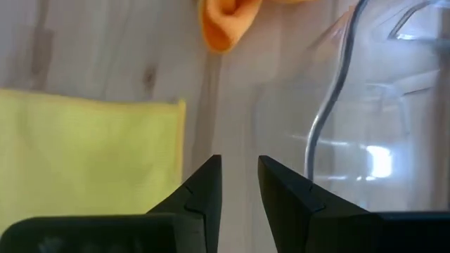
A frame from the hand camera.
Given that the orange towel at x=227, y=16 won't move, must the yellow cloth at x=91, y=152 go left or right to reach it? Right
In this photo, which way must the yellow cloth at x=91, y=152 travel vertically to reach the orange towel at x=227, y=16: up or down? Up
